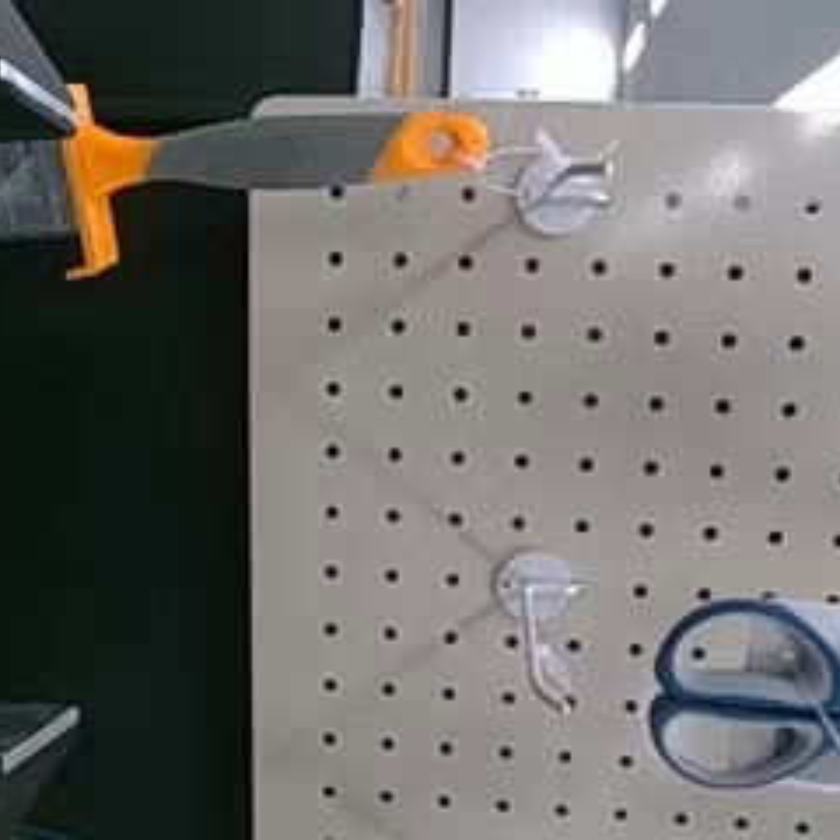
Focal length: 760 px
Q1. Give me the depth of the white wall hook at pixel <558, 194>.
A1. 32.0 cm

